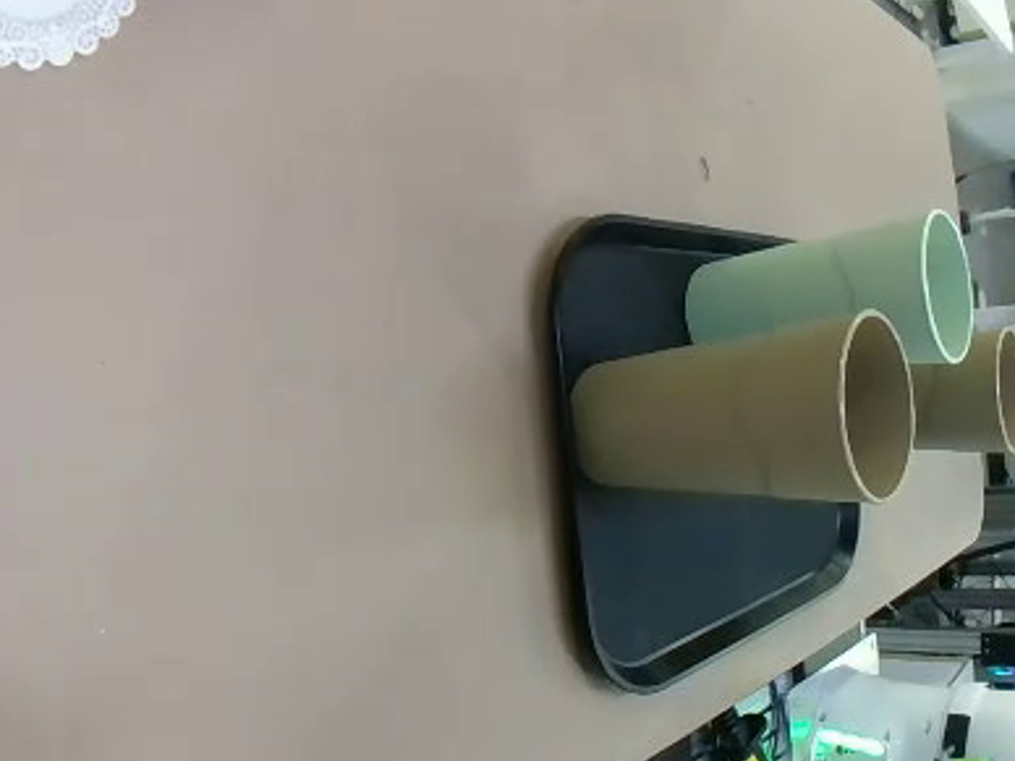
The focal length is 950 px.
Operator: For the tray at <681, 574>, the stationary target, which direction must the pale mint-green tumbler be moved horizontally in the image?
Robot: Left.
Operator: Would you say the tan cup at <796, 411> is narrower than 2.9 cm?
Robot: No.
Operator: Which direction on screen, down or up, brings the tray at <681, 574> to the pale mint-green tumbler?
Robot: Up.
